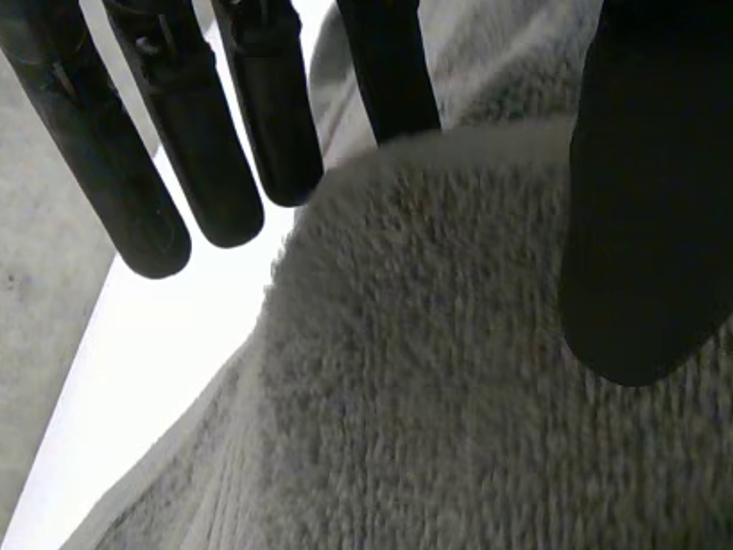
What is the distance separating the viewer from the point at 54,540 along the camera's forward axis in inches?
18.10

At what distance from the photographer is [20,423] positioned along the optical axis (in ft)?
1.949

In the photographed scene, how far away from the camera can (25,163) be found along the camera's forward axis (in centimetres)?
68.5

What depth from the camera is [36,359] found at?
623 mm

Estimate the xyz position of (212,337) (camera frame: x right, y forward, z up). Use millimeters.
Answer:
(-91, 417, -37)

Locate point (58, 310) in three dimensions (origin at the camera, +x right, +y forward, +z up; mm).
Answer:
(-287, 653, -34)

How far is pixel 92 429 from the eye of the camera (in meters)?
0.509

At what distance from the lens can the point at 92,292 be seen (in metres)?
0.680

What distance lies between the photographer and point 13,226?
2.146 feet

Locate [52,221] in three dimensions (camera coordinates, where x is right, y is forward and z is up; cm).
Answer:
(-30.4, 68.1, 5.2)

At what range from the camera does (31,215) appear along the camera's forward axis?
668 millimetres

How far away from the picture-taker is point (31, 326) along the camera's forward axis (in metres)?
0.631
